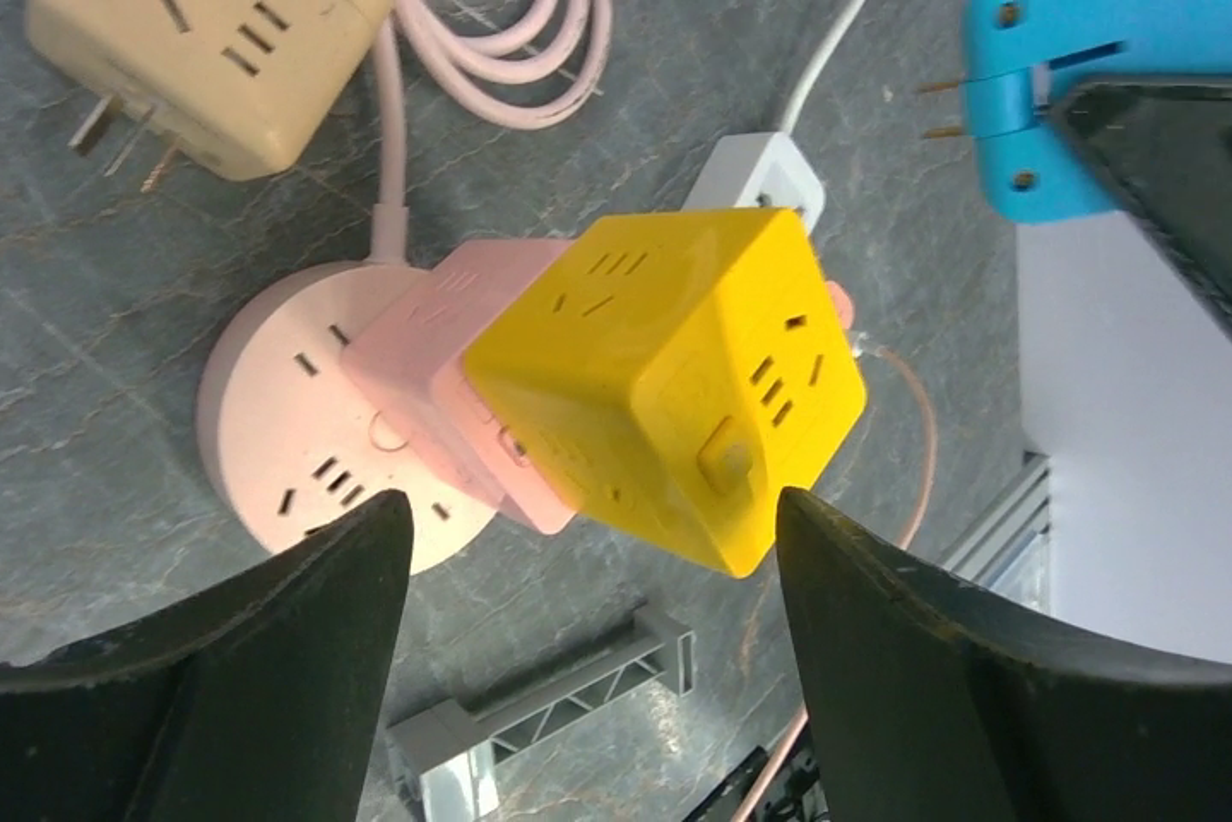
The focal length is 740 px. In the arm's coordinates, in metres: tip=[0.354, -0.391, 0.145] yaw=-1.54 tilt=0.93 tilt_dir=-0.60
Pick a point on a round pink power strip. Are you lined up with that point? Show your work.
Round pink power strip: pixel (303, 452)
Going straight down, the gripper lands at: (476, 462)
Offset right in the picture: about -0.026 m
Offset up in the picture: about -0.003 m
Picture right, in the arm's axes = (cos(yaw), sin(yaw)) = (cos(-1.54), sin(-1.54)) = (0.031, -1.000)
Picture up, in the arm's axes = (-sin(yaw), cos(yaw)) = (1.000, 0.031)
Move = offset right * picture right + offset up * picture up = -0.026 * (0.031, -1.000) + (-0.003) * (1.000, 0.031) = (-0.004, 0.026) m
Target = tip + move = (0.354, -0.391) + (-0.004, 0.026) = (0.350, -0.365) m
Length of the move = sqrt((-0.004)^2 + 0.026^2) = 0.026 m
Lined up (within 0.02 m)? 0.026 >= 0.02, so no
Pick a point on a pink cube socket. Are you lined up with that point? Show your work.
Pink cube socket: pixel (404, 355)
Going straight down, the gripper lands at: (476, 462)
Offset right in the picture: about -0.010 m
Offset up in the picture: about 0.026 m
Picture right, in the arm's axes = (cos(yaw), sin(yaw)) = (cos(-1.54), sin(-1.54)) = (0.031, -1.000)
Picture up, in the arm's axes = (-sin(yaw), cos(yaw)) = (1.000, 0.031)
Move = offset right * picture right + offset up * picture up = -0.010 * (0.031, -1.000) + 0.026 * (1.000, 0.031) = (0.026, 0.011) m
Target = tip + move = (0.354, -0.391) + (0.026, 0.011) = (0.380, -0.380) m
Length of the move = sqrt(0.026^2 + 0.011^2) = 0.028 m
Lined up (within 0.02 m)? 0.028 >= 0.02, so no
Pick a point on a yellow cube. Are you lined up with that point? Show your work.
Yellow cube: pixel (661, 369)
Going straight down, the gripper lands at: (476, 462)
Offset right in the picture: about 0.004 m
Offset up in the picture: about 0.029 m
Picture right, in the arm's axes = (cos(yaw), sin(yaw)) = (cos(-1.54), sin(-1.54)) = (0.031, -1.000)
Picture up, in the arm's axes = (-sin(yaw), cos(yaw)) = (1.000, 0.031)
Move = offset right * picture right + offset up * picture up = 0.004 * (0.031, -1.000) + 0.029 * (1.000, 0.031) = (0.029, -0.003) m
Target = tip + move = (0.354, -0.391) + (0.029, -0.003) = (0.383, -0.394) m
Length of the move = sqrt(0.029^2 + (-0.003)^2) = 0.029 m
Lined up (within 0.02 m)? 0.029 >= 0.02, so no
